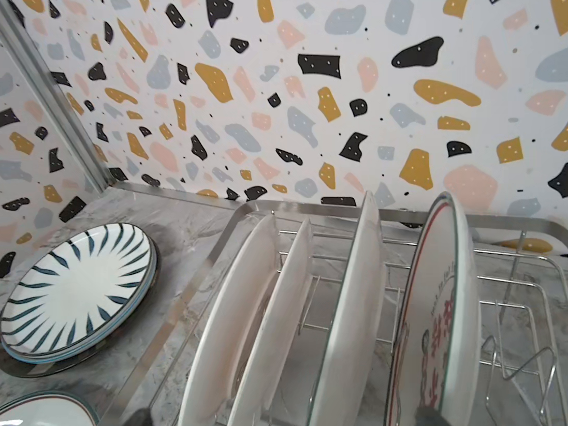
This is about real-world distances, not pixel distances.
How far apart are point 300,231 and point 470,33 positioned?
9.95 inches

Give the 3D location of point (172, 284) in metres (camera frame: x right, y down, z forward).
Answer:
(-0.154, 0.094, 0.480)

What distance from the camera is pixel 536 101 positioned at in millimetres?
338

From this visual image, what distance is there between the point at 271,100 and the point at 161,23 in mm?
176

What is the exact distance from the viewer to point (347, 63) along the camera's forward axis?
1.307 feet

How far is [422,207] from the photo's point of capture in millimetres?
468

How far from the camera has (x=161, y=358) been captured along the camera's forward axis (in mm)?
396

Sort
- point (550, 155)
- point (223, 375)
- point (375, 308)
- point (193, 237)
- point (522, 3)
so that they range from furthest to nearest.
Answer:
point (193, 237)
point (550, 155)
point (522, 3)
point (223, 375)
point (375, 308)

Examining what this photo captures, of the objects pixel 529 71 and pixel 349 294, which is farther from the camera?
pixel 529 71

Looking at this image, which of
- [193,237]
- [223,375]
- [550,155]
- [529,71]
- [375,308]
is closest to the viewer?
[375,308]

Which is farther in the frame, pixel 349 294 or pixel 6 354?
pixel 6 354

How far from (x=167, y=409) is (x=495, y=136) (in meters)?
0.436

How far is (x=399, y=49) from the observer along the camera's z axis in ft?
1.201

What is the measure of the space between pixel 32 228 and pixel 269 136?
50.4 centimetres

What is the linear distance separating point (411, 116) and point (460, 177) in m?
0.093

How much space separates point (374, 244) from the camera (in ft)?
0.629

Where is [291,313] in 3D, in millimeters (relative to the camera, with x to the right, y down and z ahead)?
(5, 59, 215)

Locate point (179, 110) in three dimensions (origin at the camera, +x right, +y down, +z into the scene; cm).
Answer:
(-16.5, -15.1, 55.8)

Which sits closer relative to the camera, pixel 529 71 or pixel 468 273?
pixel 468 273

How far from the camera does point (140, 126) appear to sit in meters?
0.621

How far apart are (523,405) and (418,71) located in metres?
0.310

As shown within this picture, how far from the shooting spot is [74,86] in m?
0.632

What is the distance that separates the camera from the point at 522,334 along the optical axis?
13.16 inches
